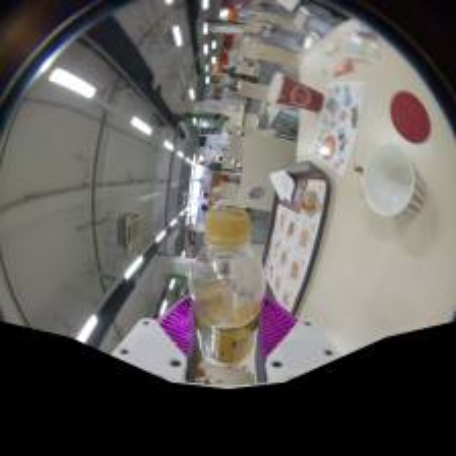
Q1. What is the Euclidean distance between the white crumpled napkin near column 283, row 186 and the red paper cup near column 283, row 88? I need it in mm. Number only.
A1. 278

